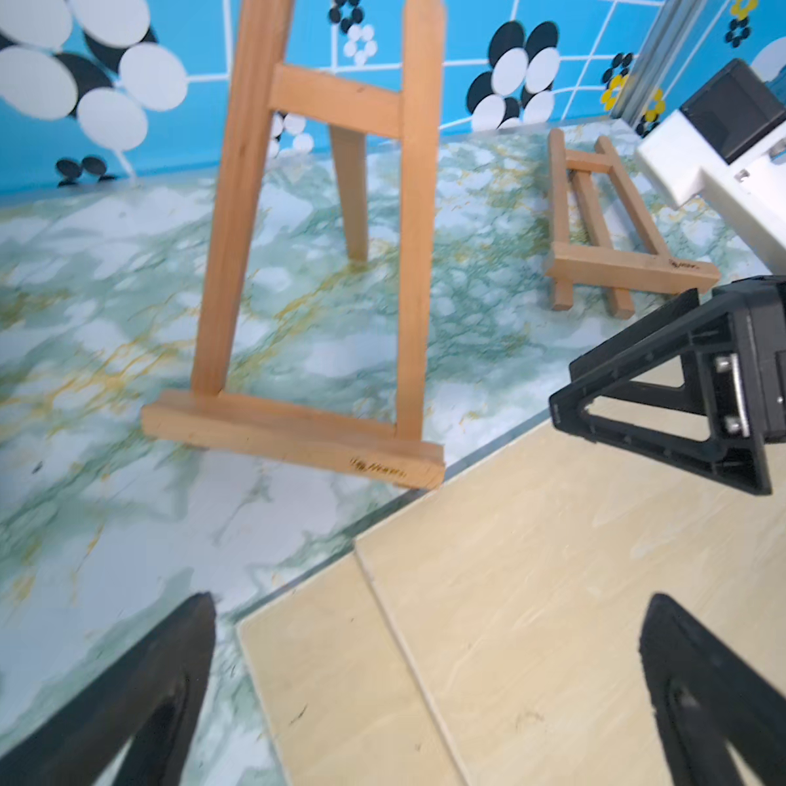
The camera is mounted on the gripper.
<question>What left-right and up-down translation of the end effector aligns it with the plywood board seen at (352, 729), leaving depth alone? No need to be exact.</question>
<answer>4 centimeters to the left, then 20 centimeters down</answer>
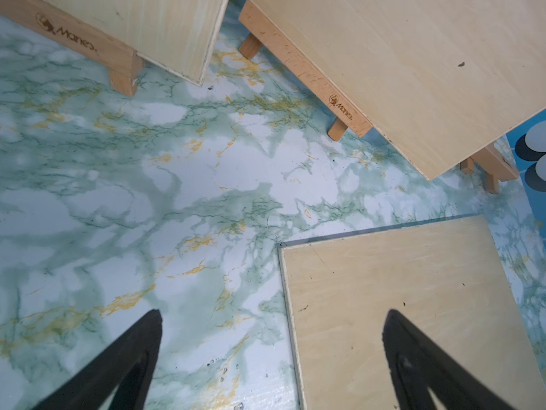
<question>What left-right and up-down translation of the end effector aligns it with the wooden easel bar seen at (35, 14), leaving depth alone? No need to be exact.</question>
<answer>18 centimeters to the left, then 12 centimeters up</answer>
